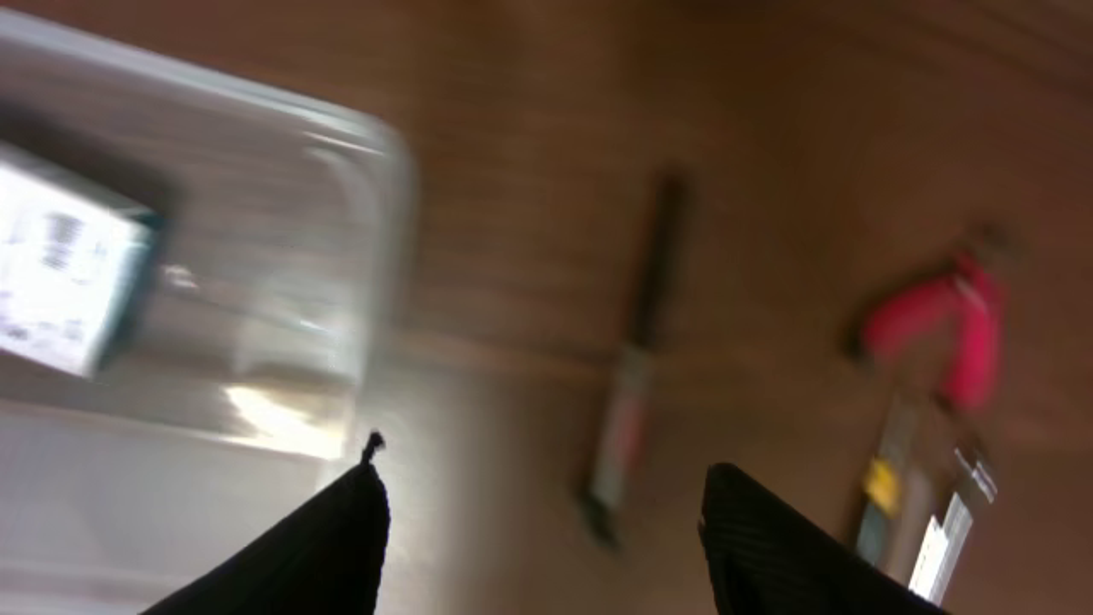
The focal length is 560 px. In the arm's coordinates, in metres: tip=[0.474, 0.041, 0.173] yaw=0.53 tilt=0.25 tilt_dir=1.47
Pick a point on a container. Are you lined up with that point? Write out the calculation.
Container: pixel (164, 453)
Where the gripper would land: (487, 291)
Error right in the picture ≈ -0.163 m
Error up in the picture ≈ -0.081 m
Picture right, in the arm's axes = (cos(yaw), sin(yaw)) = (cos(0.53), sin(0.53)) = (0.863, 0.506)
Picture up, in the arm's axes = (-sin(yaw), cos(yaw)) = (-0.506, 0.863)
Move = error right · picture right + error up · picture up = -0.163 · (0.863, 0.506) + (-0.081) · (-0.506, 0.863) = (-0.100, -0.152) m
Target = tip + move = (0.474, 0.041) + (-0.100, -0.152) = (0.374, -0.111) m
Length of the move = √((-0.100)² + (-0.152)²) = 0.182 m
Lined up (within 0.02 m)? 0.182 ≥ 0.02, so no
